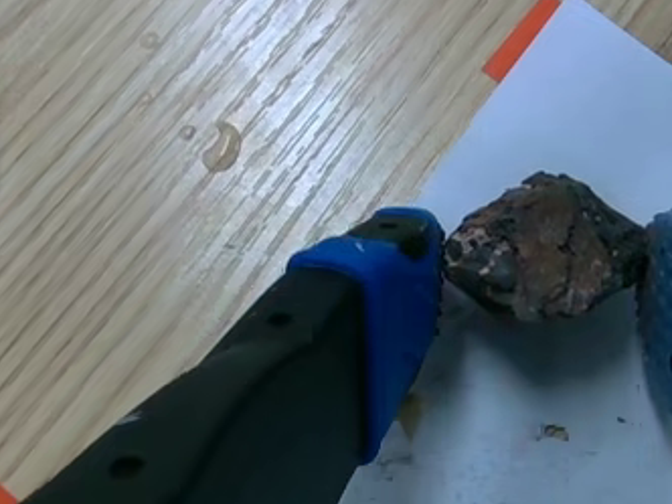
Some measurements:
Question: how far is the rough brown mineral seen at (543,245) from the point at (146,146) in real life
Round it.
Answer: About 3 inches.

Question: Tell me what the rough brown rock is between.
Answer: The gripper's two blue tips

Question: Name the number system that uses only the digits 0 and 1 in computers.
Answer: Binary

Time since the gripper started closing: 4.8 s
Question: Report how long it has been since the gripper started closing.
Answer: It has been 4.8 s since the gripper started closing.

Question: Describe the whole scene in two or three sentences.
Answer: A black gripper with blue tips is positioned around a rough, dark brown rock above a white sheet. The sheet lies on a light wood-grain surface, with bits of orange at the sheet's edge and in the lower left corner. A few small crumbs are scattered on the sheet.

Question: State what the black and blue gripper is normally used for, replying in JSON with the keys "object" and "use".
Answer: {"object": "gripper", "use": "grasping and holding objects"}

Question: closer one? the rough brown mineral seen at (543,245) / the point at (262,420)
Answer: The point at (262,420).

